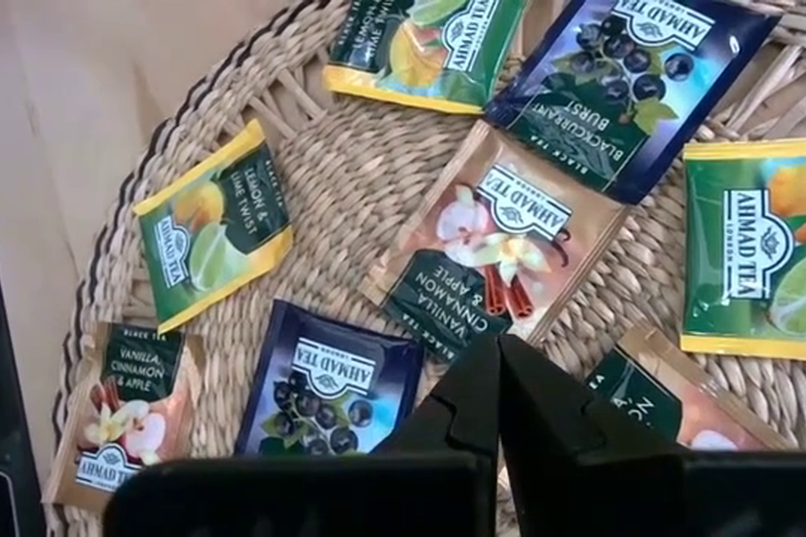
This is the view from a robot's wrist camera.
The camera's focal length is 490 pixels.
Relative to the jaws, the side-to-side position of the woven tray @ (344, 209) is 53 mm to the left.
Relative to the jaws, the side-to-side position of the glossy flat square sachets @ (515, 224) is 10 mm to the right.
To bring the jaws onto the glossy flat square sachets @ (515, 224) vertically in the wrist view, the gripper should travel 13 mm up.
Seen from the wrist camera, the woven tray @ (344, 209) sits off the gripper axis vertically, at 12 mm up.
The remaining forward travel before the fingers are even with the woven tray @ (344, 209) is 87 mm.
